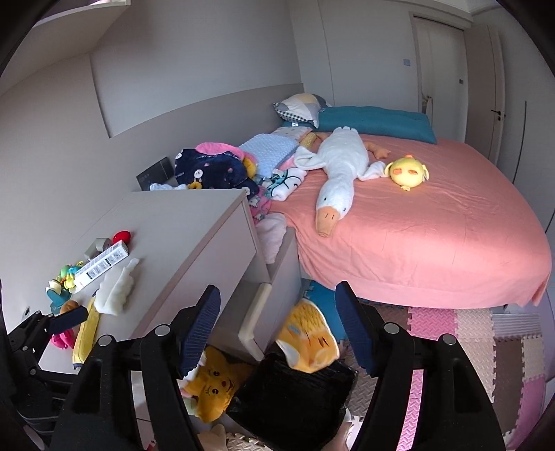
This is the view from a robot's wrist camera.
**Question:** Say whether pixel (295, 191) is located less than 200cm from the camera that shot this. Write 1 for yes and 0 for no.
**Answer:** 1

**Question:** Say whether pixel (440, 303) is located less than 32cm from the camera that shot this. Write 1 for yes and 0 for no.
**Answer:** 0

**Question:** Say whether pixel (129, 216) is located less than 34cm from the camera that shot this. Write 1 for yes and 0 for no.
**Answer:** 0

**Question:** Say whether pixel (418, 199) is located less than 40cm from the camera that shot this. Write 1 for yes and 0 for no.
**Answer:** 0

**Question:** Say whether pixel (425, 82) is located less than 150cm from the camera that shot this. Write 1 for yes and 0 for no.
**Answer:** 0

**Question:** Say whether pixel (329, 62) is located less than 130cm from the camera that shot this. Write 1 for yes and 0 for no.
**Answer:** 0

